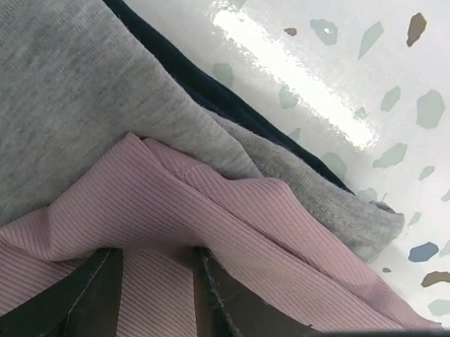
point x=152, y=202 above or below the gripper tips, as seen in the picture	above
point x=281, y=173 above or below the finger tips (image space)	above
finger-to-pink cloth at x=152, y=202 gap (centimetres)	2.8
